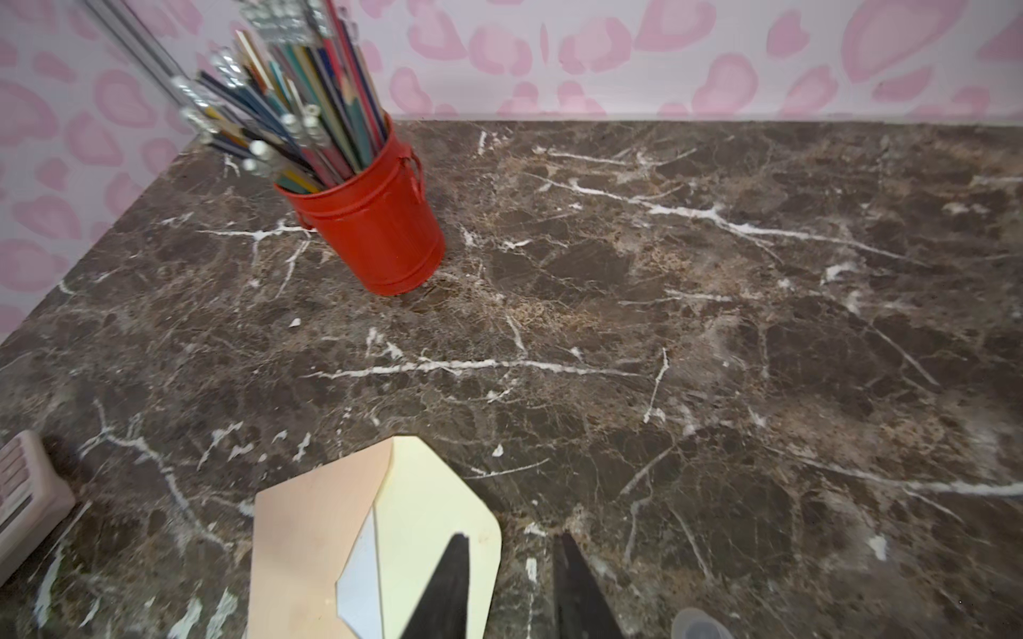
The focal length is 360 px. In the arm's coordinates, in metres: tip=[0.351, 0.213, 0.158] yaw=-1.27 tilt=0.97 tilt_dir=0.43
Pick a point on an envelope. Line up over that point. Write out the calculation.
Envelope: at (357, 526)
Spot straight below the gripper: (552, 524)
Error right in the picture ≈ -0.131 m
Error up in the picture ≈ 0.000 m
Picture right, in the arm's axes = (cos(yaw), sin(yaw)) = (cos(-1.27), sin(-1.27)) = (0.296, -0.955)
Picture up, in the arm's axes = (-sin(yaw), cos(yaw)) = (0.955, 0.296)
Move = error right * picture right + error up * picture up = -0.131 * (0.296, -0.955) + 0.000 * (0.955, 0.296) = (-0.039, 0.125) m
New position = tip + move = (0.351, 0.213) + (-0.039, 0.125) = (0.312, 0.338) m
Distance to move = sqrt((-0.039)^2 + 0.125^2) = 0.131 m
Lined up already (within 0.02 m)? 0.131 >= 0.02, so no
